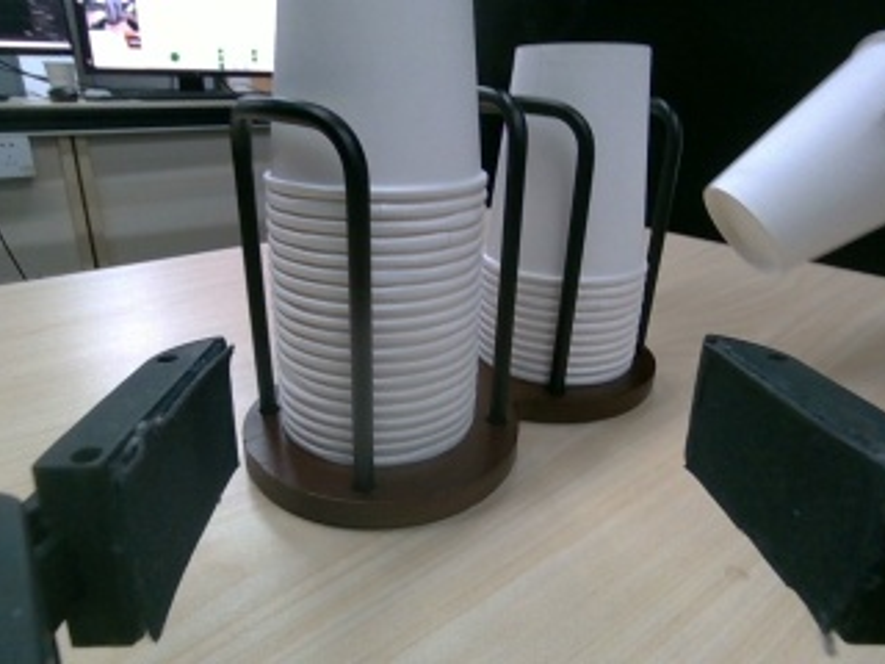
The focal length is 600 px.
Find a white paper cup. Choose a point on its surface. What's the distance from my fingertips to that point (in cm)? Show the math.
Where the fingertips would meet: pixel (459, 366), depth: about 11.2 cm
White paper cup: pixel (833, 175), depth: about 25.3 cm
Forward = object depth - fingertip depth = 25.3 - 11.2 = 14.1 cm
Right of the fingertips: about 17.4 cm
Down from the fingertips: about -7.3 cm
Distance = sqrt(forward^2 + right^2 + down^2) = sqrt(14.1^2 + 17.4^2 + (-7.3)^2) = 23.6 cm
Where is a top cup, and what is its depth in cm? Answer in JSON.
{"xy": [377, 56], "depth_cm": 16.3}
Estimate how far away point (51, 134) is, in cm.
126.7
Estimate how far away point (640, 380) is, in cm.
26.9
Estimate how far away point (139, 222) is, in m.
1.539
